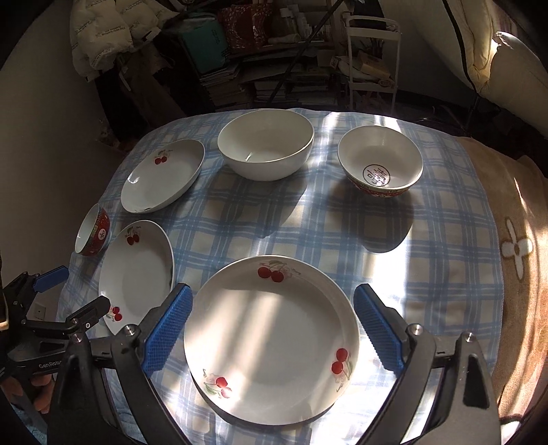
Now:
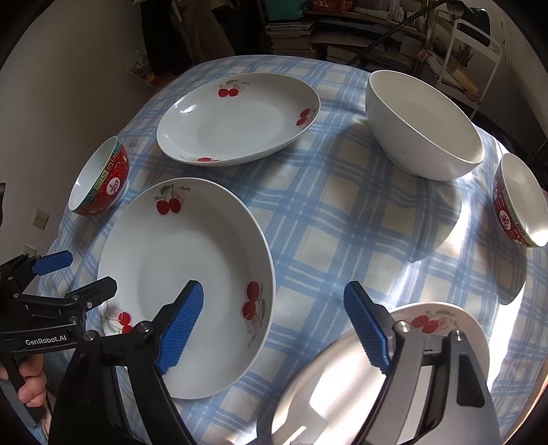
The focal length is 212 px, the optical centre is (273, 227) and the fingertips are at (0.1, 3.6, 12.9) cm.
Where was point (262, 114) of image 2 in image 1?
[179, 171]
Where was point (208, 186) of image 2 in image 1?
[147, 223]
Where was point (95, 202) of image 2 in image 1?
[92, 245]
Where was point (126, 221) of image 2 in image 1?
[112, 253]
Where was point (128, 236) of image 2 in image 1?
[115, 262]
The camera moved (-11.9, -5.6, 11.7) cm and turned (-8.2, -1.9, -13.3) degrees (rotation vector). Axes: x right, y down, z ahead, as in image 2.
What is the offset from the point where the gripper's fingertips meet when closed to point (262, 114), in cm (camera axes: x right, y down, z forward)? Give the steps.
Match in image 1: (179, 171)
Lens distortion: too large to triangulate
Depth ≈ 23.1 cm
Right of the camera ≈ -1.4 cm
Down from the camera ≈ -13.7 cm
Offset = (right, down, depth) − fingertips = (-1.4, -13.7, 23.1) − (0.1, 3.6, 12.9) = (-1.5, -17.3, 10.2) cm
Between the fingers? no
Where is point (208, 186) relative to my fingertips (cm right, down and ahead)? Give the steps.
Match in image 1: (147, 223)
Lens distortion: too large to triangulate
Depth ≈ 16.5 cm
Right of the camera ≈ -5.3 cm
Down from the camera ≈ -3.3 cm
Offset = (right, down, depth) − fingertips = (-5.3, -3.3, 16.5) − (0.1, 3.6, 12.9) = (-5.4, -6.9, 3.6) cm
Between the fingers? no
